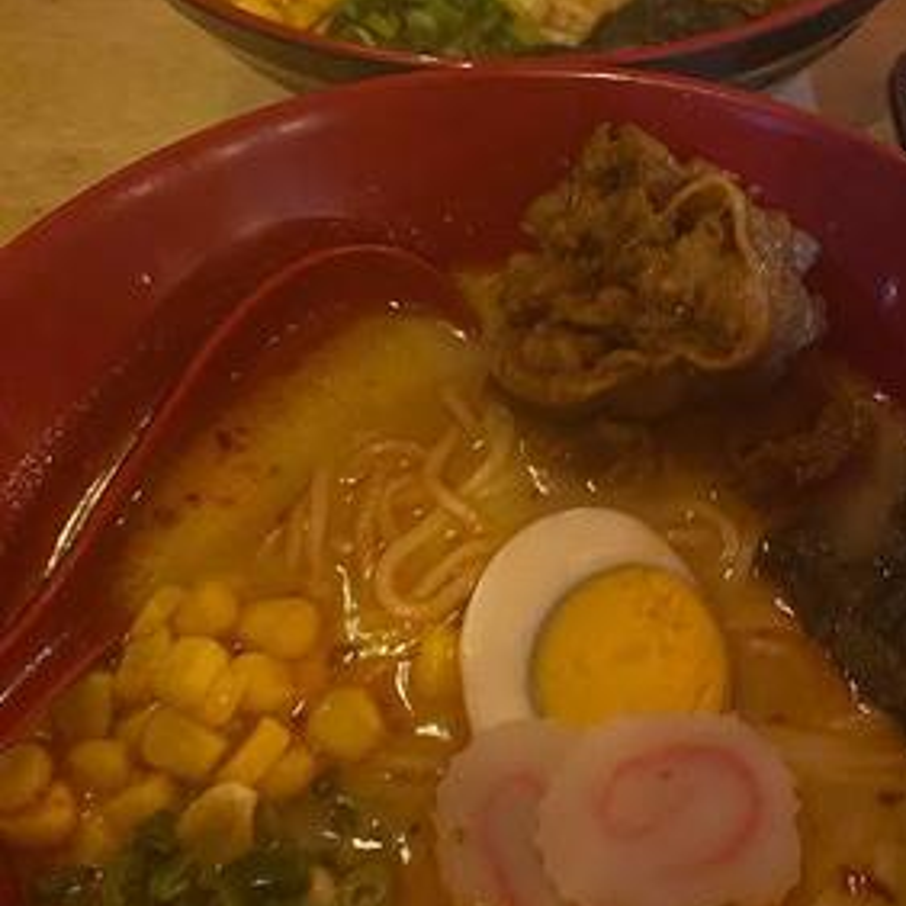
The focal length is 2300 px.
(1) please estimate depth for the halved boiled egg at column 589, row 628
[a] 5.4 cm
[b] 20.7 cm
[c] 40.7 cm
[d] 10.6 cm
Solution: c
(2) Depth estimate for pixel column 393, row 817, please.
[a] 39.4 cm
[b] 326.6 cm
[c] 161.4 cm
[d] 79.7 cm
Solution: a
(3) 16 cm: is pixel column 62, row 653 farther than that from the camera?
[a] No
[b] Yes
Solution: b
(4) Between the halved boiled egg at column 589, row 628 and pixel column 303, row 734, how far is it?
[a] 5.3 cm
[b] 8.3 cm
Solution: a
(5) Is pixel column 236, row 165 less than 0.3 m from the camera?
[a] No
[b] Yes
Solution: a
